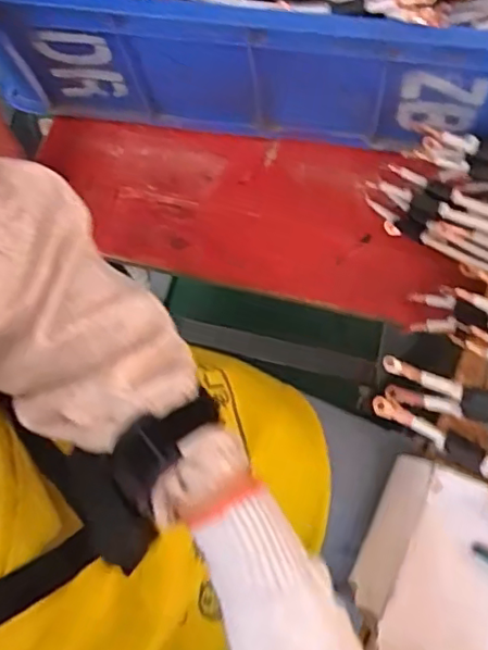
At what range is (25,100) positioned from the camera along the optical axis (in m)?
0.681

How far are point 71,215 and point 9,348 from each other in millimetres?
83

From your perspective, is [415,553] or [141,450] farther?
[415,553]

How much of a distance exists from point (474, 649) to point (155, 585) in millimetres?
230

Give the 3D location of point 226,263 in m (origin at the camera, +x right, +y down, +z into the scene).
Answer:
(-0.017, -0.064, 0.637)

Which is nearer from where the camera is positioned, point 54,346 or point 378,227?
point 54,346

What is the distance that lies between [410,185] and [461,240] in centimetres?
7.1

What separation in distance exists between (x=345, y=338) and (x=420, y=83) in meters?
0.589

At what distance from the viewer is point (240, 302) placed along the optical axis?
110.7cm

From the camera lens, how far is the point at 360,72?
1.722 feet

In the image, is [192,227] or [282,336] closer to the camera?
[192,227]

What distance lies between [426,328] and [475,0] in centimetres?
30.2

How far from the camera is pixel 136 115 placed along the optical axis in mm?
677

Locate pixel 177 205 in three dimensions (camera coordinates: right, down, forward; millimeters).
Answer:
(-70, -127, 657)

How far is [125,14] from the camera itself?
1.621 feet

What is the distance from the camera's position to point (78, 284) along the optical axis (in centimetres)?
37.9

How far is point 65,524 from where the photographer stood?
47.0cm

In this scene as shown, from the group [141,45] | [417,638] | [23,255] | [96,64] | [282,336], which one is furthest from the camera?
[282,336]

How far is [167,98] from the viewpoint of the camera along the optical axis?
2.088 ft

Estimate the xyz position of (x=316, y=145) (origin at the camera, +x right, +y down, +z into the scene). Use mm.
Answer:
(78, -194, 655)

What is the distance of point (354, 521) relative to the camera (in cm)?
56.9

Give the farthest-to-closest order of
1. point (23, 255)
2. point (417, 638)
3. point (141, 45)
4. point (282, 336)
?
point (282, 336) → point (141, 45) → point (417, 638) → point (23, 255)

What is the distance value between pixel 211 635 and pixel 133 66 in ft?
1.638
